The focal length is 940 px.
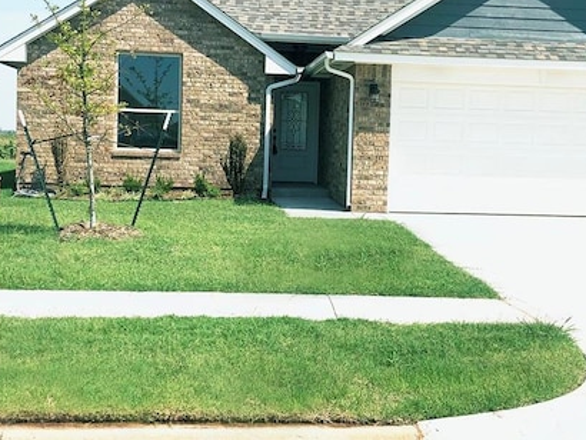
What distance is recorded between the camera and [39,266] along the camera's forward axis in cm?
1057

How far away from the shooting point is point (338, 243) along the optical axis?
12628 mm

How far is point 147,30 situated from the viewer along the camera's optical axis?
19.5 m

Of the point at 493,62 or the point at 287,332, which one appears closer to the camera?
the point at 287,332

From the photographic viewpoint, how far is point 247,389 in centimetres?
615

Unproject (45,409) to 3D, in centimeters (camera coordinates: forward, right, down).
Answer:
(571, -148, 113)

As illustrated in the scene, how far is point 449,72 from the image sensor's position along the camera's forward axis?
17097mm

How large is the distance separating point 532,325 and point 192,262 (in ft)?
14.3

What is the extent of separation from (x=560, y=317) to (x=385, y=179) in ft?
28.1

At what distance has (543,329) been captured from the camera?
26.5 ft

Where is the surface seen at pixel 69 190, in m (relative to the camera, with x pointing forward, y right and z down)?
(19.62, -4.62, -0.61)

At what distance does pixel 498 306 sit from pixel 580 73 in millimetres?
9434

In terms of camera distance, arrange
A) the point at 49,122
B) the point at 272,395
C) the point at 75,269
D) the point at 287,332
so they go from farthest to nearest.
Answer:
the point at 49,122, the point at 75,269, the point at 287,332, the point at 272,395

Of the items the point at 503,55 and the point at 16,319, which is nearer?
the point at 16,319

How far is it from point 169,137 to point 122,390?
1428 cm

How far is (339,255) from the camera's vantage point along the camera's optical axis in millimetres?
11702

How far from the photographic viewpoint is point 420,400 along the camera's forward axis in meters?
6.08

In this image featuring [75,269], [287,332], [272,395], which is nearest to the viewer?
[272,395]

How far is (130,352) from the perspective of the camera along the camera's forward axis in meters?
6.96

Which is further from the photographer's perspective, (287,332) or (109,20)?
(109,20)

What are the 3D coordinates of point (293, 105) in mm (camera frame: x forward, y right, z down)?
(24088, 19, -2946)

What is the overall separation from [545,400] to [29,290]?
5.24 meters

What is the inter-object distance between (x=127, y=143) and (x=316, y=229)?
707 cm
